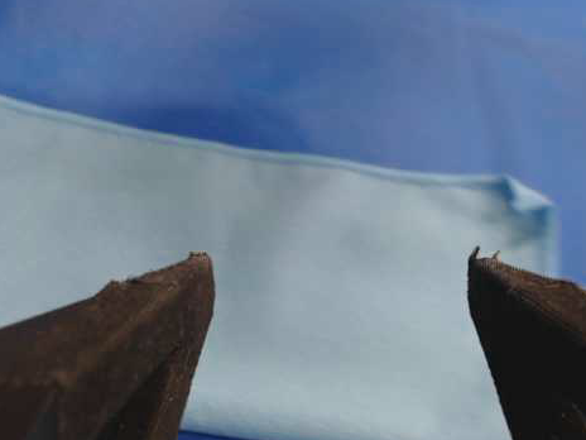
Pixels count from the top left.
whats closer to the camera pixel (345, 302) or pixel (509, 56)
Pixel (345, 302), I think.
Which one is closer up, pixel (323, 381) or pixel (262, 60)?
Pixel (323, 381) is closer to the camera.
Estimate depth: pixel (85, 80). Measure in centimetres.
Its depth is about 42.3 cm.
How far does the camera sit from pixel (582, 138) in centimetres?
Close to 42.4 cm.
